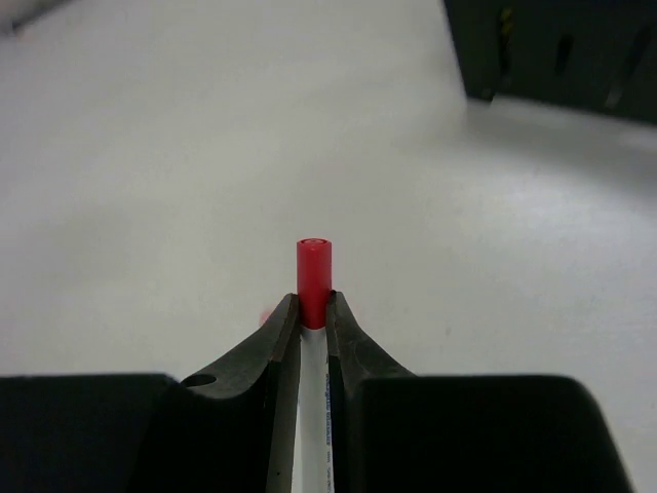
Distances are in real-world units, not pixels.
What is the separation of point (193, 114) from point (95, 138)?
0.527 ft

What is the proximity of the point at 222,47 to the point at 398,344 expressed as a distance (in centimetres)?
35.5

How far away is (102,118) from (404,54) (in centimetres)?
38.5

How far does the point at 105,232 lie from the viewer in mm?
474

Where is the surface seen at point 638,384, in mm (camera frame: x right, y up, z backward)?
(190, -83, -247)

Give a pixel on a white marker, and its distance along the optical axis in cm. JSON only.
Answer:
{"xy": [314, 267], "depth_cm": 13.8}

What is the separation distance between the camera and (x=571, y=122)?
0.281 m

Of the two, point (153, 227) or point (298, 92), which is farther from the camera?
point (153, 227)

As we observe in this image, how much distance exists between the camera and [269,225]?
0.377 metres

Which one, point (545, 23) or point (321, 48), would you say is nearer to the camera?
point (545, 23)

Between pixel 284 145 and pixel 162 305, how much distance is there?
0.683 ft

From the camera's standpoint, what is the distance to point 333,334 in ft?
0.339

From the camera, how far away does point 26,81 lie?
1.936ft

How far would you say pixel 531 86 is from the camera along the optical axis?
251 mm

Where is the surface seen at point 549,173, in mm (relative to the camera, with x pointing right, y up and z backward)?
(154, 54, -283)

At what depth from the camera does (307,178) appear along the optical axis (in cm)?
36.6

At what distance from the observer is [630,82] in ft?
0.685

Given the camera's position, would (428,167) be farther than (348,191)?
No
